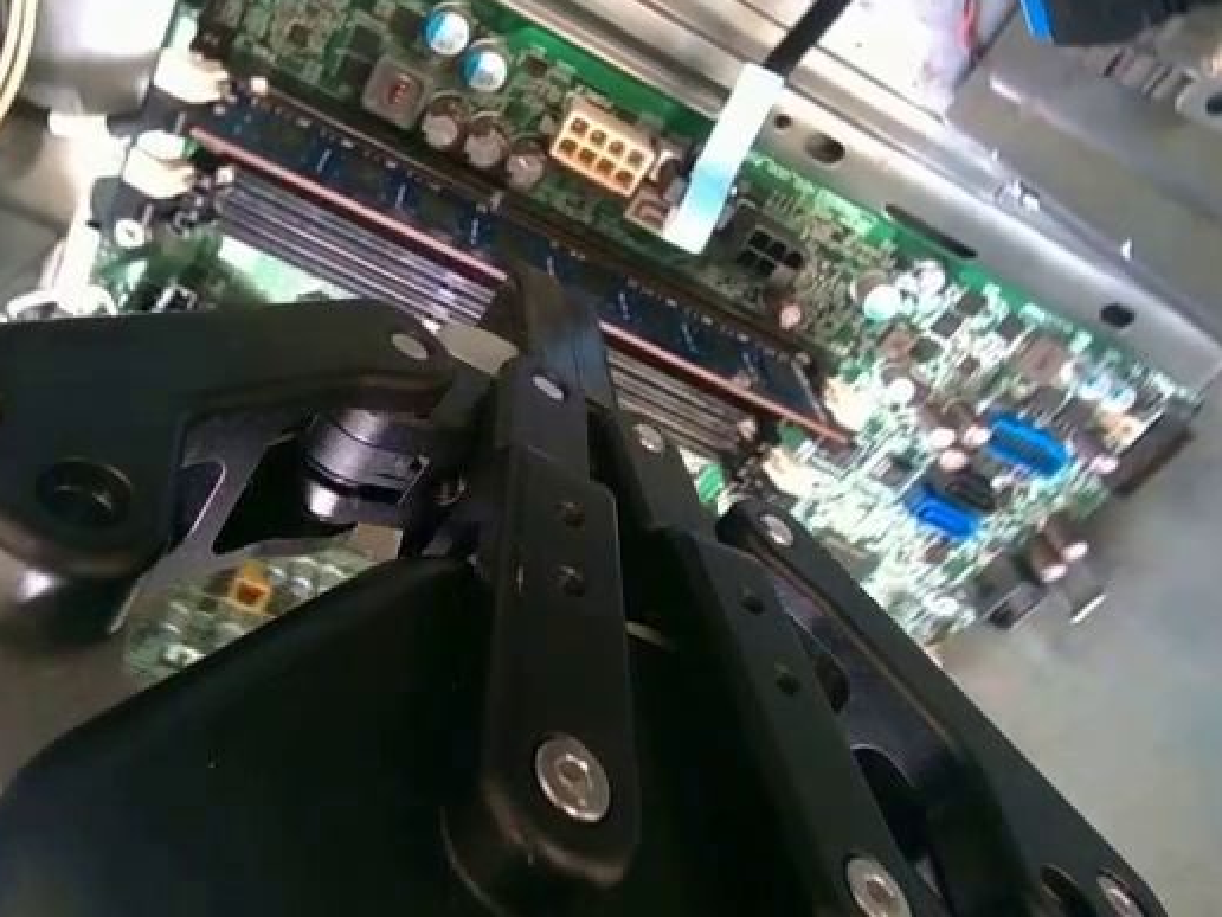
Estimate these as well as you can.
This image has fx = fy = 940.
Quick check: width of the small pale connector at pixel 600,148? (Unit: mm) Roughly 13 mm.
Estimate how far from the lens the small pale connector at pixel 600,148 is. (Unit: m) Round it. It's 0.18 m away.
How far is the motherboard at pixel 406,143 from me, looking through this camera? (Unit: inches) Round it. 7 in.
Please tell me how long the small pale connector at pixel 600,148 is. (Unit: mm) Roughly 19 mm.
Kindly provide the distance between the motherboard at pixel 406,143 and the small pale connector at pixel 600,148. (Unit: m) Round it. Looks like 0.04 m.
